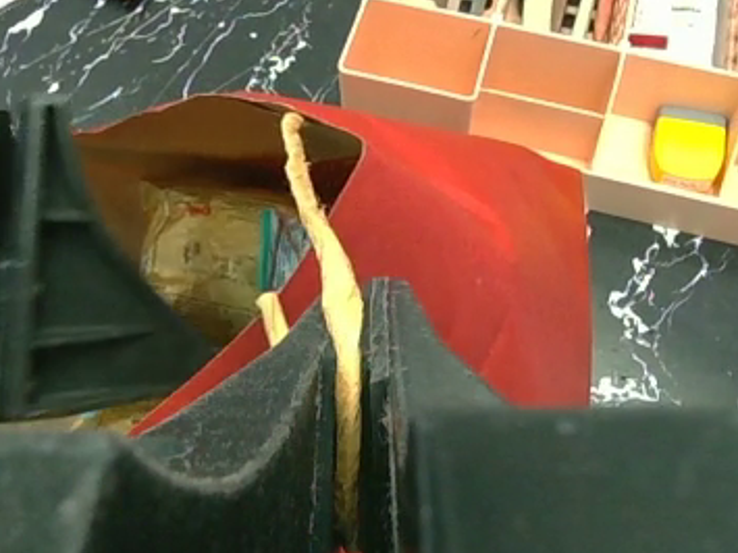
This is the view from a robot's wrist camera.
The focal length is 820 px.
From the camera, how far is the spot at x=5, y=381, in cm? 25 cm
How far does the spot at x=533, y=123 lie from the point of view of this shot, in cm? 50 cm
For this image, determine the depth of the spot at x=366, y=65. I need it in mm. 507 mm
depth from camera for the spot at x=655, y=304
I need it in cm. 50 cm
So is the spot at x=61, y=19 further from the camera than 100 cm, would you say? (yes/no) no
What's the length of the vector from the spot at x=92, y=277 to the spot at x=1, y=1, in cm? 9 cm
